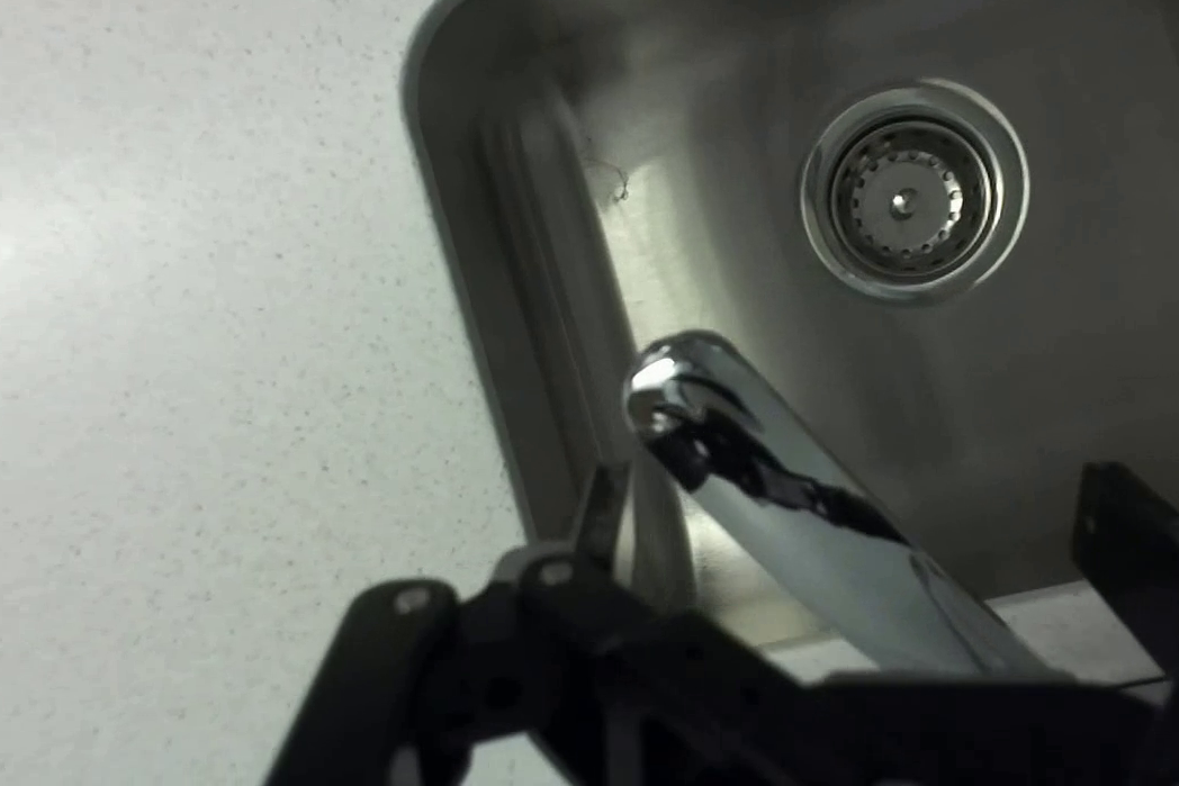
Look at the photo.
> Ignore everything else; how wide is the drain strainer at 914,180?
12 cm
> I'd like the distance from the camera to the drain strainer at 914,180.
44 cm
